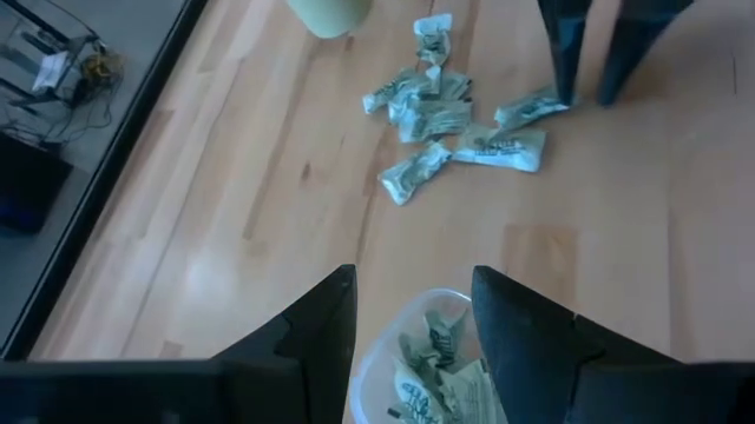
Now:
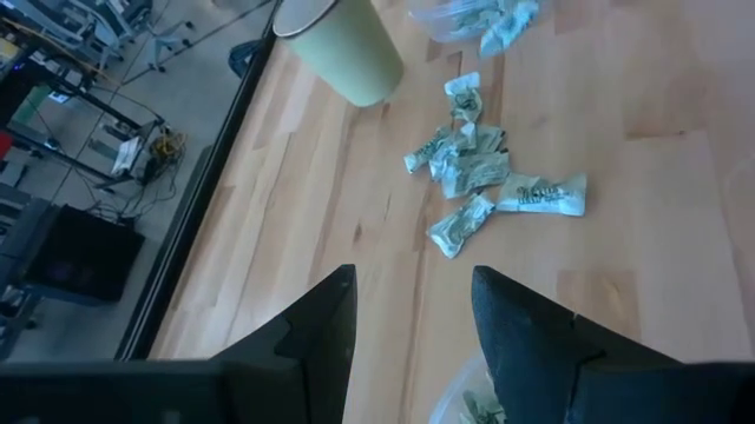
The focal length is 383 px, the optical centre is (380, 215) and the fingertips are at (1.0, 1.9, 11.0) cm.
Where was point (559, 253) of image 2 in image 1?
[509, 208]
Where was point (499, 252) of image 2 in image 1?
[450, 203]
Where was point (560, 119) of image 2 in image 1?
[531, 71]
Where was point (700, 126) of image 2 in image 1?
[667, 89]
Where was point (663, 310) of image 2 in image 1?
[598, 267]
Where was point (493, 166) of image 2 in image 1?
[454, 114]
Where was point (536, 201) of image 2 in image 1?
[492, 153]
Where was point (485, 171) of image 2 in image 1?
[445, 118]
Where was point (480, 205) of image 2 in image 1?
[436, 153]
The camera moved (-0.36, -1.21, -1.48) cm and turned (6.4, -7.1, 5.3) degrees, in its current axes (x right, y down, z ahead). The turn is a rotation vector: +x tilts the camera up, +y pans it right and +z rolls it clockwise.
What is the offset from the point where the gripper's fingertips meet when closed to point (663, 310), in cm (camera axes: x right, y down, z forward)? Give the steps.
Same point in image 1: (598, 267)
Lens distortion: small
Corrected for the turn = (598, 267) rotated by (-6.4, 7.1, -5.3) degrees = (678, 293)
Disparity in y = 293 − 310 = -17 px
Pixels from centre = 293 − 215 = 78 px
Depth = (focal length × move down − pixels from centre × move ahead) ÷ disparity = (383 × (-1.21) − 78 × (-1.48)) ÷ (-17) = (-463.43 − (-115.44)) ÷ (-17) = -347.99 ÷ (-17) = 20.5 cm
Right of the camera ≈ 15.3 cm
Down from the camera ≈ 5.2 cm
Offset = (right, down, depth) − fingertips = (15.3, 5.2, 20.5) − (1.0, 1.9, 11.0) = (14.3, 3.3, 9.5) cm
Would closing now pinch that exact spot? no
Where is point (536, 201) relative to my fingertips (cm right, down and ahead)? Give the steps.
Same point in image 1: (492, 153)
Lens distortion: small
Corrected for the turn = (492, 153) rotated by (-6.4, 7.1, -5.3) degrees = (539, 182)
Disparity in y = 182 − 201 = -19 px
Pixels from centre = 182 − 215 = -33 px
Depth = (focal length × move down − pixels from centre × move ahead) ÷ disparity = (383 × (-1.21) − (-33) × (-1.48)) ÷ (-19) = (-463.43 − 48.84) ÷ (-19) = -512.27 ÷ (-19) = 27.0 cm
Right of the camera = (x − centre x) × depth ÷ focal length = (536 − 380) × 27.0 ÷ 383 = 11.0 cm
Down from the camera = (y − centre y) × depth ÷ focal length = (201 − 215) × 27.0 ÷ 383 = -1.0 cm
Offset = (right, down, depth) − fingertips = (11.0, -1.0, 27.0) − (1.0, 1.9, 11.0) = (10.0, -2.9, 16.0) cm
Would closing now pinch that exact spot? no
